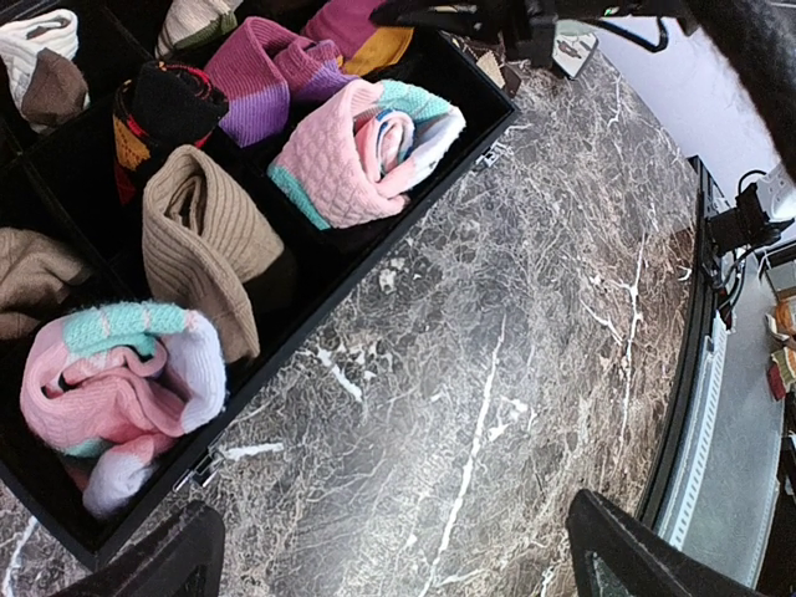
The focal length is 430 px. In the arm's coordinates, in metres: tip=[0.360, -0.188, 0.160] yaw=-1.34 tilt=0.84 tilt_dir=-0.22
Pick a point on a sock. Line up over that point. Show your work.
Sock: at (172, 108)
Spot straight below the gripper: (281, 472)
Error right in the image ≈ -0.076 m
Error up in the image ≈ 0.142 m
Image right, in the arm's axes = (cos(yaw), sin(yaw)) = (cos(-1.34), sin(-1.34)) = (0.229, -0.973)
Image up, in the arm's axes = (-sin(yaw), cos(yaw)) = (0.973, 0.229)
Move = error right * image right + error up * image up = -0.076 * (0.229, -0.973) + 0.142 * (0.973, 0.229) = (0.121, 0.106) m
Target = tip + move = (0.360, -0.188) + (0.121, 0.106) = (0.481, -0.082) m
Length of the move = sqrt(0.121^2 + 0.106^2) = 0.161 m
Lined up already (within 0.02 m)? 0.161 >= 0.02, so no
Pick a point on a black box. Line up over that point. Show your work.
Black box: at (56, 177)
Spot straight below the gripper: (281, 472)
Error right in the image ≈ -0.140 m
Error up in the image ≈ 0.137 m
Image right, in the arm's axes = (cos(yaw), sin(yaw)) = (cos(-1.34), sin(-1.34)) = (0.229, -0.973)
Image up, in the arm's axes = (-sin(yaw), cos(yaw)) = (0.973, 0.229)
Move = error right * image right + error up * image up = -0.140 * (0.229, -0.973) + 0.137 * (0.973, 0.229) = (0.101, 0.168) m
Target = tip + move = (0.360, -0.188) + (0.101, 0.168) = (0.461, -0.020) m
Length of the move = sqrt(0.101^2 + 0.168^2) = 0.196 m
Lined up already (within 0.02 m)? 0.196 >= 0.02, so no
